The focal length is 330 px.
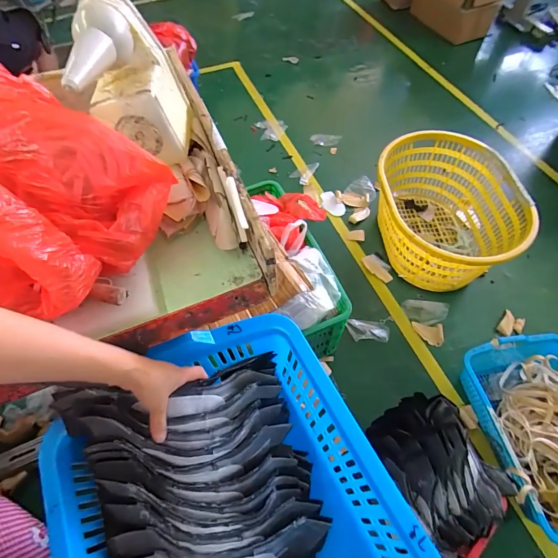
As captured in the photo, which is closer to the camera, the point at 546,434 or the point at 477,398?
the point at 546,434

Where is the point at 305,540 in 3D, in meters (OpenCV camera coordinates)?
(0.040, 0.397, 0.506)

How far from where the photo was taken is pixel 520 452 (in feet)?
3.058

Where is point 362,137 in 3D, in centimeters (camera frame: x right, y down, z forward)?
(46.8, -79.0, 185.7)

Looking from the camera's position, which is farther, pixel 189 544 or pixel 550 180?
pixel 550 180

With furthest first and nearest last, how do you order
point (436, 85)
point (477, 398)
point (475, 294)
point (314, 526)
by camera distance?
1. point (436, 85)
2. point (475, 294)
3. point (477, 398)
4. point (314, 526)

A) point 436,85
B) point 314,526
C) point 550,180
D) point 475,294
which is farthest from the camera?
point 436,85

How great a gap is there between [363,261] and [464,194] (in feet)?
1.865

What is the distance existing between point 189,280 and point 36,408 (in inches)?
40.51

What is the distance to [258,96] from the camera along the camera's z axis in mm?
2017

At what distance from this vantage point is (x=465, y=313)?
1.271 m

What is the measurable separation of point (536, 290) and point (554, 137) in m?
1.175

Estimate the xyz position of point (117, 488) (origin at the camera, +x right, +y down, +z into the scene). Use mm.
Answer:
(-221, 286, 453)

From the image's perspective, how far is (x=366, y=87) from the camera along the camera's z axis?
220.0cm

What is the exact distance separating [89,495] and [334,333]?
71.1 centimetres

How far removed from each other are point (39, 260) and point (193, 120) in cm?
35.3

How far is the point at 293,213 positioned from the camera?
3.567ft

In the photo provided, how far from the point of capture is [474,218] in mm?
1457

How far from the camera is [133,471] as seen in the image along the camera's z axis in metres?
0.466

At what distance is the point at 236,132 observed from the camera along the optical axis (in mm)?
1854

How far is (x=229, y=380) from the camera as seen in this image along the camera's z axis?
20.54 inches

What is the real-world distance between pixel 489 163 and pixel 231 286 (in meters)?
1.334

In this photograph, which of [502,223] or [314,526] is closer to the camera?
[314,526]
